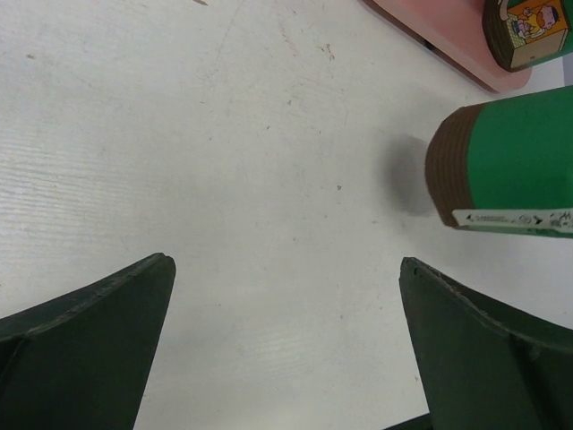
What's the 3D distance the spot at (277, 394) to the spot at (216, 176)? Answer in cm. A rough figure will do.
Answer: 17
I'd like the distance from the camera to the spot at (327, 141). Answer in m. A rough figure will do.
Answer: 0.35
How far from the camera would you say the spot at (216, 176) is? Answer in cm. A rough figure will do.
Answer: 28
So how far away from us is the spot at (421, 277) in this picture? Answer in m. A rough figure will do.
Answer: 0.12
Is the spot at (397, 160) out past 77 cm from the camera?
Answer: No.
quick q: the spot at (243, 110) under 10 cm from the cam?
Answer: No.
